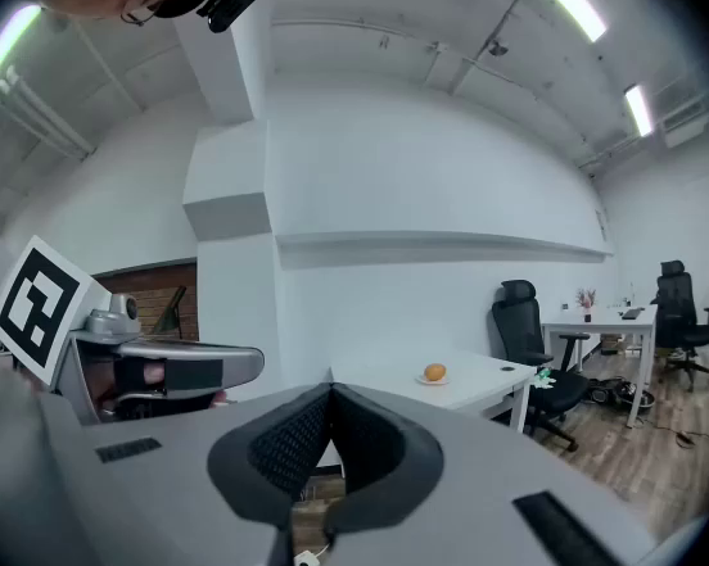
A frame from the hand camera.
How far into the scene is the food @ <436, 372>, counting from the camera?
Approx. 68.8 centimeters
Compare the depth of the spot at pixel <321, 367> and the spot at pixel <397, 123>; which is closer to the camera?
The spot at pixel <321, 367>
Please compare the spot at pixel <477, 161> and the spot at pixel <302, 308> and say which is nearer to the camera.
The spot at pixel <302, 308>
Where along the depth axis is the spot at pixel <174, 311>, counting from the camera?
Approx. 73.4 centimeters
